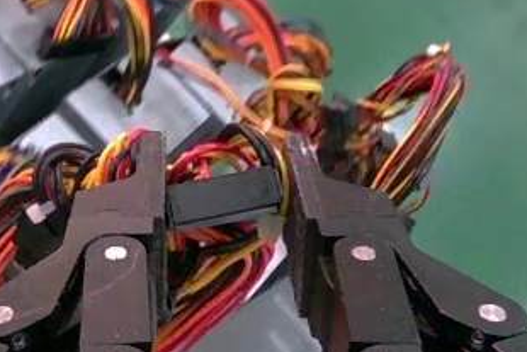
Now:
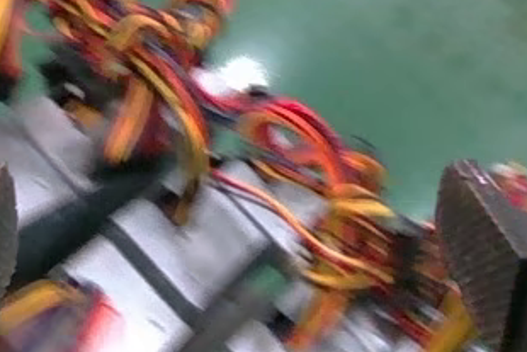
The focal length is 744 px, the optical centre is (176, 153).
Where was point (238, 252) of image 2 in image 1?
[183, 128]
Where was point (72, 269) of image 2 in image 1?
[24, 138]
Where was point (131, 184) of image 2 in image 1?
[80, 64]
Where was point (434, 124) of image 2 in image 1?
[410, 14]
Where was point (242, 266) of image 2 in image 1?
[186, 141]
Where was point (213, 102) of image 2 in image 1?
out of view
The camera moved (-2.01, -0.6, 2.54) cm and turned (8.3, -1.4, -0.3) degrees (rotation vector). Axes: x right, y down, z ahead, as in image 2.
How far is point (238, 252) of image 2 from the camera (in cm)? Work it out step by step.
In image 1: (183, 128)
Lens distortion: small
Without the rotation = (183, 128) rotated by (-8.3, 1.4, 0.3) degrees = (201, 236)
Shift in x = 201 - 238 = -37 px
Pixels from centre = 201 - 176 = 25 px
Depth = (focal length × move right - pixels from centre × move ahead) / shift = (744 × (-2.01) - 25 × 2.54) / (-37) = (-1495.44 - 63.5) / (-37) = -1558.94 / (-37) = 42.1 cm
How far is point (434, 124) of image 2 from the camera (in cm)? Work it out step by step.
In image 1: (410, 14)
Lens distortion: small
Without the rotation = (410, 14) rotated by (-8.3, 1.4, 0.3) degrees = (427, 124)
Shift in x = 427 - 434 = -7 px, too small to triangulate
Depth by eye ≈ 308.2 cm
